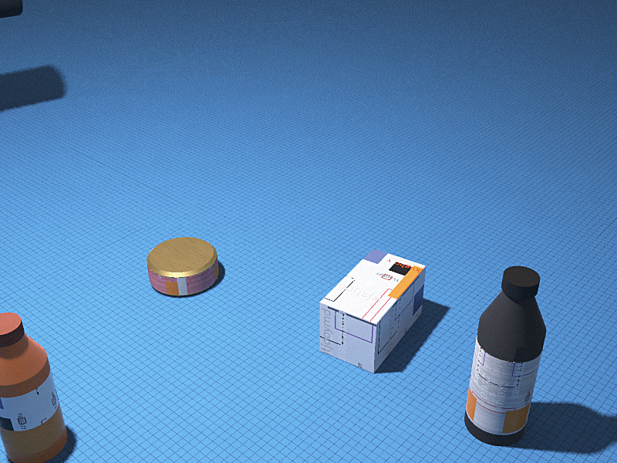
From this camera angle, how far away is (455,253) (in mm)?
949

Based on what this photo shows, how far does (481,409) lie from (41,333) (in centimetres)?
48.3

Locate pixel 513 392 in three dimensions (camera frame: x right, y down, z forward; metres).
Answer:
(0.180, 0.141, 0.643)

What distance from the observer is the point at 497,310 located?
621mm

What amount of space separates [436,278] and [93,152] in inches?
24.54

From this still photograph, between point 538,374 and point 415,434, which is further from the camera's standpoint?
point 538,374

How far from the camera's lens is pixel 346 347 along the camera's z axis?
2.511 feet

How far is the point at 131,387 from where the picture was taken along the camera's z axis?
29.36 inches

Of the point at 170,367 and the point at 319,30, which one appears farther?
the point at 319,30

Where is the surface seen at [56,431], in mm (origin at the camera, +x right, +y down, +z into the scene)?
(-229, 182, 665)

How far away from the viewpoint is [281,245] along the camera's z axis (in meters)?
0.968

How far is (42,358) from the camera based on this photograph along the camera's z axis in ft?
2.074

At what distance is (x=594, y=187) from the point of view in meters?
1.096

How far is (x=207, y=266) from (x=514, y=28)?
1.209 m

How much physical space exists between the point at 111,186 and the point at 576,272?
2.202 feet

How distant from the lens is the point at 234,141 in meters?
1.237
